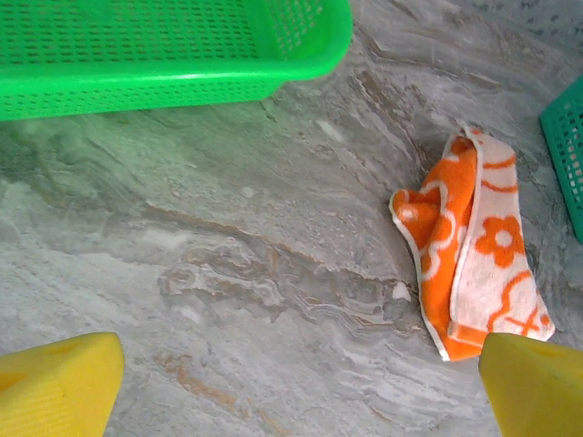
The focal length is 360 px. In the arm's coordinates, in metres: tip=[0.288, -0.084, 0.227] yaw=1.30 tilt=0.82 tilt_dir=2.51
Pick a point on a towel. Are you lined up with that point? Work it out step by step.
Towel: at (460, 225)
Spot straight below the gripper: (207, 338)
Offset right in the picture ~ 0.217 m
Offset up in the picture ~ 0.100 m
Picture right, in the arm's axes = (cos(yaw), sin(yaw)) = (cos(1.30), sin(1.30)) = (0.267, 0.964)
Picture up, in the arm's axes = (-sin(yaw), cos(yaw)) = (-0.964, 0.267)
Move = offset right * picture right + offset up * picture up = 0.217 * (0.267, 0.964) + 0.100 * (-0.964, 0.267) = (-0.038, 0.236) m
Target = tip + move = (0.288, -0.084) + (-0.038, 0.236) = (0.250, 0.152) m
Length of the move = sqrt((-0.038)**2 + 0.236**2) = 0.239 m
Lined up (within 0.02 m)? 0.239 >= 0.02, so no
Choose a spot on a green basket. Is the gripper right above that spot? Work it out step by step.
Green basket: at (258, 49)
Spot straight below the gripper: (207, 338)
Offset right in the picture ~ 0.028 m
Offset up in the picture ~ 0.278 m
Picture right, in the arm's axes = (cos(yaw), sin(yaw)) = (cos(1.30), sin(1.30)) = (0.267, 0.964)
Picture up, in the arm's axes = (-sin(yaw), cos(yaw)) = (-0.964, 0.267)
Move = offset right * picture right + offset up * picture up = 0.028 * (0.267, 0.964) + 0.278 * (-0.964, 0.267) = (-0.261, 0.101) m
Target = tip + move = (0.288, -0.084) + (-0.261, 0.101) = (0.027, 0.017) m
Length of the move = sqrt((-0.261)**2 + 0.101**2) = 0.280 m
Lined up (within 0.02 m)? 0.280 >= 0.02, so no
